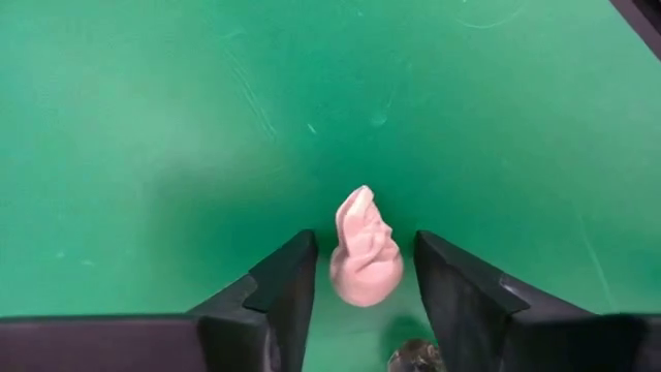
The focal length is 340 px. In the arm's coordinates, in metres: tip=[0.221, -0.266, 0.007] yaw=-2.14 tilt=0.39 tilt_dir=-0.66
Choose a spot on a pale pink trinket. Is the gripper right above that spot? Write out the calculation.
Pale pink trinket: pixel (364, 253)
Spot straight below the gripper: (364, 247)
Error right in the image ≈ -0.002 m
Error up in the image ≈ 0.000 m
Image right, in the arm's axes = (cos(yaw), sin(yaw)) = (cos(-2.14), sin(-2.14)) = (-0.539, -0.842)
Image up, in the arm's axes = (-sin(yaw), cos(yaw)) = (0.842, -0.539)
Move = error right × image right + error up × image up = -0.002 × (-0.539, -0.842) + 0.000 × (0.842, -0.539) = (0.001, 0.002) m
Target = tip + move = (0.221, -0.266) + (0.001, 0.002) = (0.222, -0.264) m
Length of the move = √(0.001² + 0.002²) = 0.002 m
Lined up (within 0.02 m)? 0.002 < 0.02, so yes
